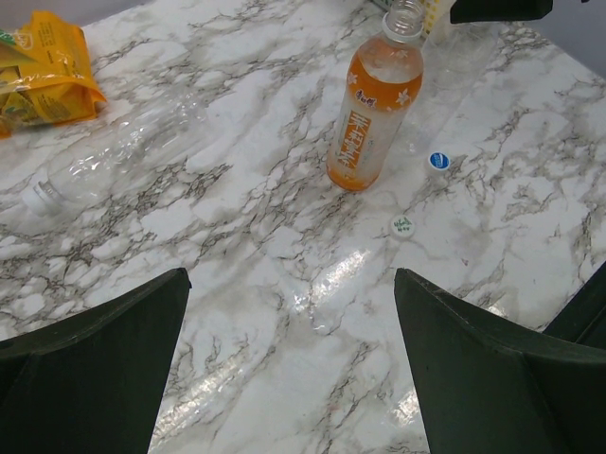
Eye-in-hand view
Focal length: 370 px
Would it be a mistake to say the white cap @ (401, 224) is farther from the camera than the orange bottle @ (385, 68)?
no
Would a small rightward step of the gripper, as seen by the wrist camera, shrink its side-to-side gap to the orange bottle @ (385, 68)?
yes
